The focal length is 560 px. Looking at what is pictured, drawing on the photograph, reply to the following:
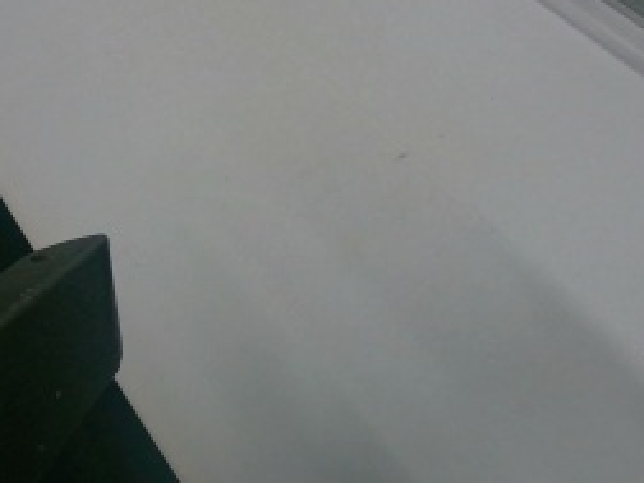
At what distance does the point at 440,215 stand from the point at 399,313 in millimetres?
39

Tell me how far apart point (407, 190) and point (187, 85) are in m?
0.098

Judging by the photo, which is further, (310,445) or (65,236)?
(65,236)

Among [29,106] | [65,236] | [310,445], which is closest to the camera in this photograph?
[310,445]

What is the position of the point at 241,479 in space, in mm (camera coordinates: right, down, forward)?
(-22, 65, 154)

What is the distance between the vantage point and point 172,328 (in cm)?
17.4

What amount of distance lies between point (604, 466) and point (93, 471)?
0.463ft

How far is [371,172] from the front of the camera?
200 millimetres

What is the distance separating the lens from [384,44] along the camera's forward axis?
0.231 m

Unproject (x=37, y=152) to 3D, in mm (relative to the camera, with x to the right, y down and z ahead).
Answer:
(-105, -33, 205)

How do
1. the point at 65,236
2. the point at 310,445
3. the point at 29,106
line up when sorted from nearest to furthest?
the point at 310,445 < the point at 65,236 < the point at 29,106

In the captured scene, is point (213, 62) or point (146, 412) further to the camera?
point (213, 62)

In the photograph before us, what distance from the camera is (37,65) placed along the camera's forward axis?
225 millimetres

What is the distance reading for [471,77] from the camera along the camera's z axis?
0.222 metres

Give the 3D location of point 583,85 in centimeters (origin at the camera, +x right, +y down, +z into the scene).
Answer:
(10.7, -6.3, 22.0)

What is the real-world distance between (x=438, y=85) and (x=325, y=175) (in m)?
0.063

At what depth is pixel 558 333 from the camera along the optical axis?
0.172 metres

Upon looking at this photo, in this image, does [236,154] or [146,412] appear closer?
[146,412]

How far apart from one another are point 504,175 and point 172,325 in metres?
0.126

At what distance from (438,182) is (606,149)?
67 millimetres

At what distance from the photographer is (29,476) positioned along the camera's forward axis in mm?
68

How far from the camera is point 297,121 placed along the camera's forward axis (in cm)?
21.2

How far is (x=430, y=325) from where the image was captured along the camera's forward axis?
0.571 feet
